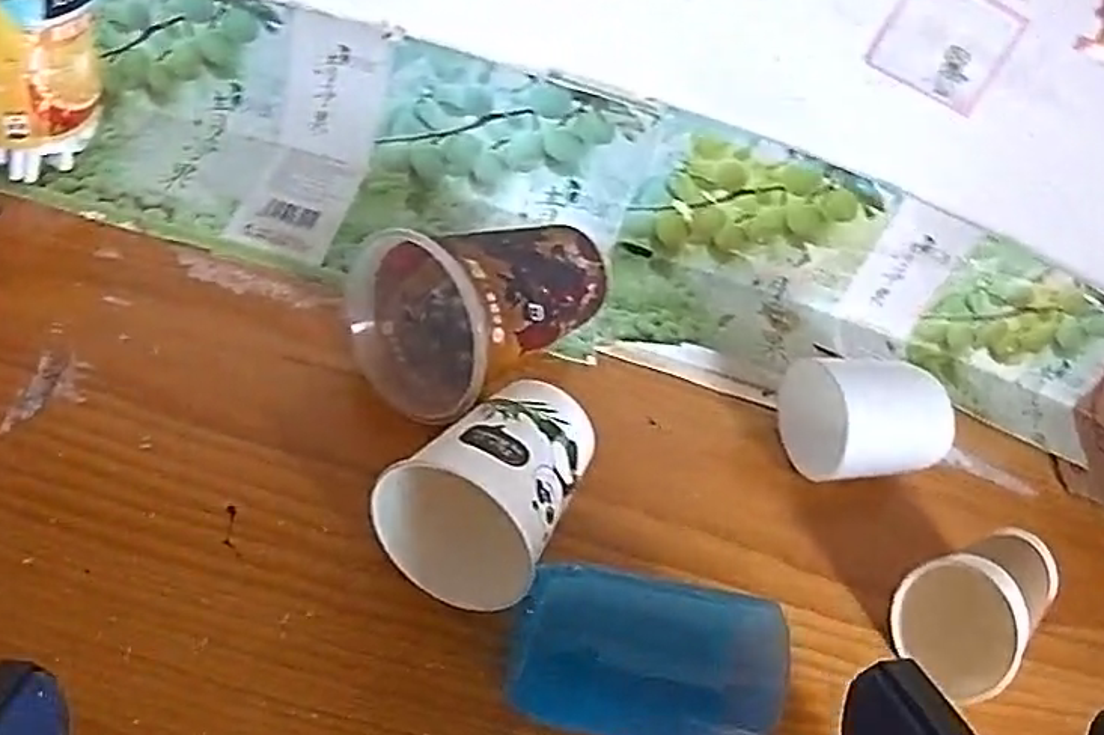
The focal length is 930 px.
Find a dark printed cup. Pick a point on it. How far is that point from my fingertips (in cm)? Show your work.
Where the fingertips would meet: pixel (446, 644), depth ≈ 13.1 cm
Dark printed cup: pixel (469, 309), depth ≈ 38.6 cm
Ahead = object depth − fingertip depth = 38.6 − 13.1 = 25.5 cm
Right of the fingertips ≈ 0.9 cm
Down from the fingertips ≈ -7.4 cm
Distance = √(ahead² + right² + down²) = √(25.5² + 0.9² + (-7.4)²) = 26.6 cm
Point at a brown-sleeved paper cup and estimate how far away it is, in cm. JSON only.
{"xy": [973, 610], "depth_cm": 37.4}
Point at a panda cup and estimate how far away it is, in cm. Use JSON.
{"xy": [484, 490], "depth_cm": 33.9}
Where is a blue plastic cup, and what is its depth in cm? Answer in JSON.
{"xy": [649, 663], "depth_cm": 32.2}
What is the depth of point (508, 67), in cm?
48.3
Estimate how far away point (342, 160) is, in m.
0.551
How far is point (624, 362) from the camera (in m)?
0.496
